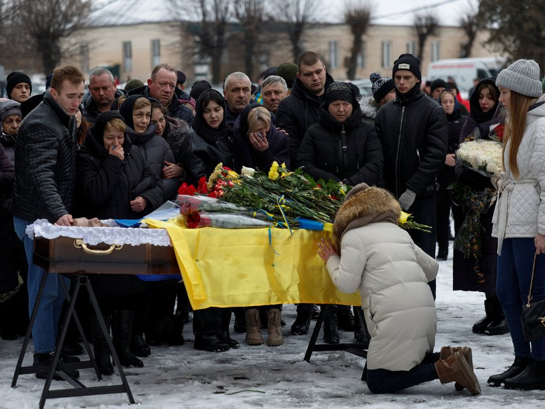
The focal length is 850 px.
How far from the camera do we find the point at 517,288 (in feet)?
17.5

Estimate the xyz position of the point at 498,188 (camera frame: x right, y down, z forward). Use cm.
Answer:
(146, -10, 550)

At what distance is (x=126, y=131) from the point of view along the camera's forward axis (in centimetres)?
622

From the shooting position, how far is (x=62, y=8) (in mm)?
32681

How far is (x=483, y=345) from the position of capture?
254 inches

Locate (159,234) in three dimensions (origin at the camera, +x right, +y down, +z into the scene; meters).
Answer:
(-0.66, 0.18, 5.00)

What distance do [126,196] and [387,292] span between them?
2.00 m

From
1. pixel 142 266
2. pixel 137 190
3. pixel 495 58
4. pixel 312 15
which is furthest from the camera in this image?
pixel 312 15

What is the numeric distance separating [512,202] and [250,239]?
5.26 feet

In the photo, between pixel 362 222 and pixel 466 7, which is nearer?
pixel 362 222

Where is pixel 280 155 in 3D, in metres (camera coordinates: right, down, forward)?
(0.06, -0.39, 6.74)

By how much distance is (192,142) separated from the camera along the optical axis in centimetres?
651

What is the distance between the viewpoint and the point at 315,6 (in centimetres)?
4326

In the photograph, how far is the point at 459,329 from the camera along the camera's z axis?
7.03 metres

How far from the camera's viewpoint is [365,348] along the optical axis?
5.86 meters

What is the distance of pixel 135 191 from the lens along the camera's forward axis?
19.8 ft

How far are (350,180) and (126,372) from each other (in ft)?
7.12

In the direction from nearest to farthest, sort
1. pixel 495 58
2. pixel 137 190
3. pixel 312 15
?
pixel 137 190 → pixel 495 58 → pixel 312 15

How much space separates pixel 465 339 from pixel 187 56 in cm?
3718

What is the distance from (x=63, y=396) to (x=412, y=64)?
12.2 feet

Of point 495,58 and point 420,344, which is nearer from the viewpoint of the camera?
point 420,344

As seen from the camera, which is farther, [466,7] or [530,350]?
[466,7]

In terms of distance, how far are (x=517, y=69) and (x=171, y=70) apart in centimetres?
345
